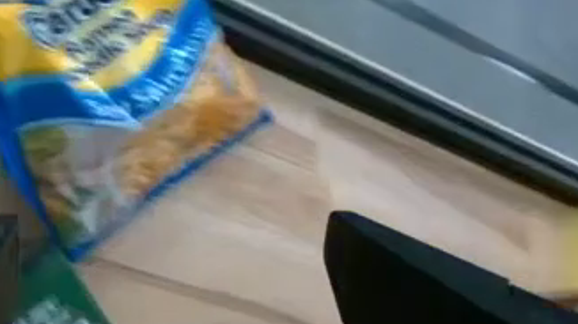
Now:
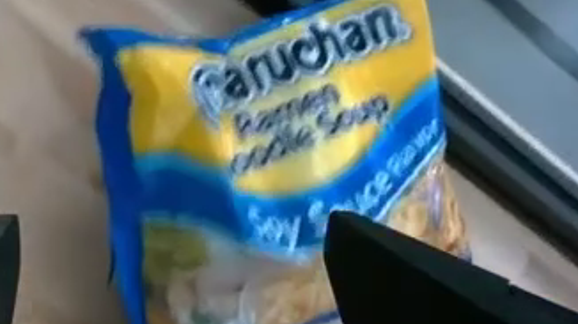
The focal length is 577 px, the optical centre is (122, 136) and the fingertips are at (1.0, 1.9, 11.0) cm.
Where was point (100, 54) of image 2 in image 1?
out of view
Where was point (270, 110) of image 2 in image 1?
[88, 35]
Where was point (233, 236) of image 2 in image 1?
[83, 125]
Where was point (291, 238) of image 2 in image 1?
[126, 116]
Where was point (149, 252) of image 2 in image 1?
[29, 153]
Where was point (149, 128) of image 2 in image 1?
[1, 62]
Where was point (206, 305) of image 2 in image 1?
[82, 180]
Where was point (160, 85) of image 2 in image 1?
[1, 29]
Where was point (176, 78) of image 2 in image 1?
[12, 22]
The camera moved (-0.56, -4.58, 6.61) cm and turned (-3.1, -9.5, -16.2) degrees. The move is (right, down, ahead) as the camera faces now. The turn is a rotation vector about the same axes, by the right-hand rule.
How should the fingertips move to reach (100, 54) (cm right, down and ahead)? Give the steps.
In image 1: out of view, so can't triangulate
Depth by eye ≈ 16.7 cm
Right of the camera = (x - centre x) × depth / focal length = (100 - 122) × 16.7 / 577 = -0.6 cm
Down from the camera = (y - centre y) × depth / focal length = (54 - 136) × 16.7 / 577 = -2.4 cm
Offset = (right, down, depth) - fingertips = (-0.6, -2.4, 16.7) - (1.0, 1.9, 11.0) = (-1.6, -4.3, 5.7) cm
Between the fingers? no
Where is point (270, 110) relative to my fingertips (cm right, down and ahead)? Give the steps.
In image 1: (88, 35)
Lens distortion: small
With the camera's turn undone = (88, 35) rotated by (3.1, 9.5, 16.2) degrees = (218, 10)
Shift in y = 10 - 110 = -100 px
Pixels from centre = 10 - 136 = -126 px
Depth = (focal length × move down - pixels from centre × move ahead) / shift = (577 × (-4.58) - (-126) × 6.61) / (-100) = (-2642.66 - (-832.86)) / (-100) = -1809.8 / (-100) = 18.1 cm
Right of the camera = (x - centre x) × depth / focal length = (270 - 122) × 18.1 / 577 = 4.6 cm
Down from the camera = (y - centre y) × depth / focal length = (110 - 136) × 18.1 / 577 = -0.8 cm
Offset = (right, down, depth) - fingertips = (4.6, -0.8, 18.1) - (1.0, 1.9, 11.0) = (3.6, -2.7, 7.1) cm
Between the fingers? no
